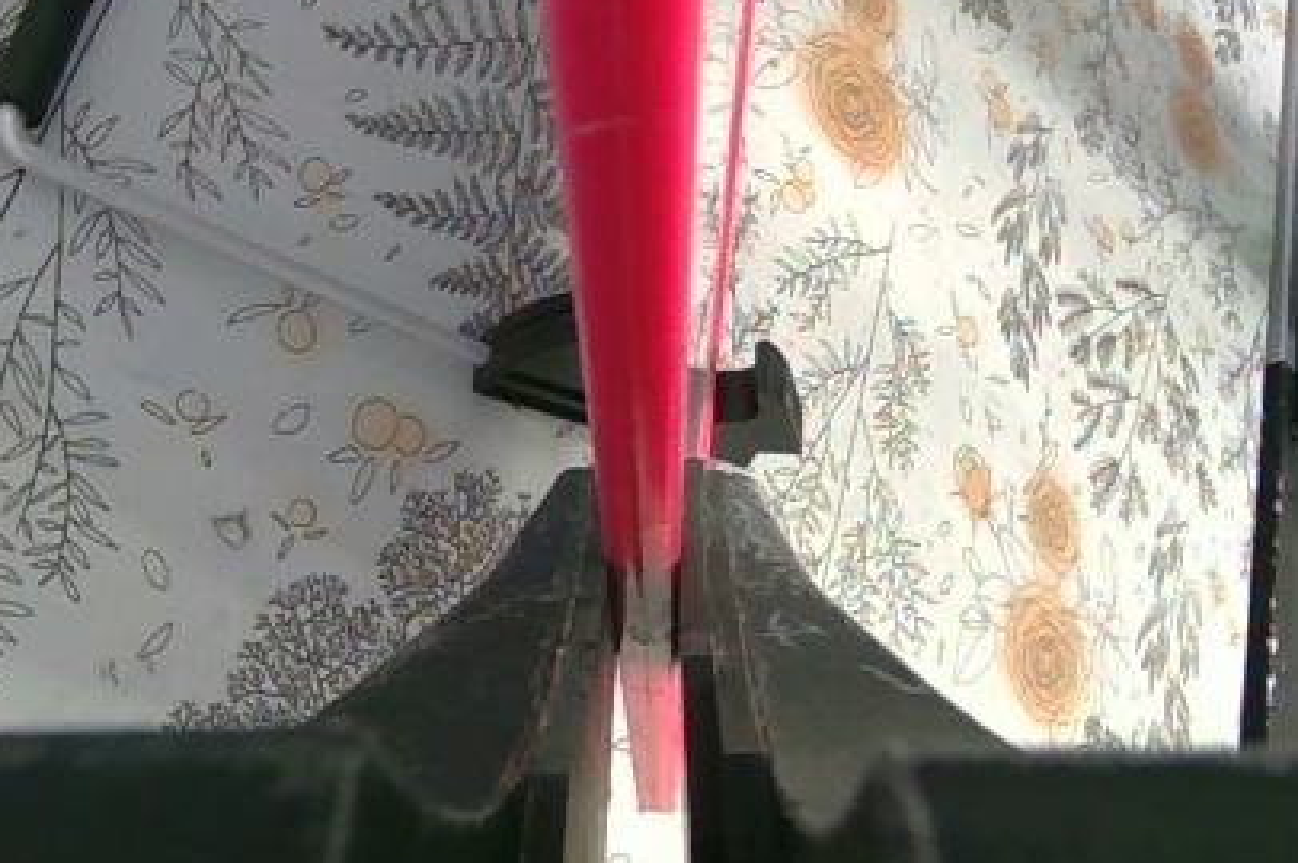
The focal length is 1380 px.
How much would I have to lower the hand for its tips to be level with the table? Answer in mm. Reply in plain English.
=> The drop is 126 mm.
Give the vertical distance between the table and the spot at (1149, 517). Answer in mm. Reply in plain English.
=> It's 0 mm up.
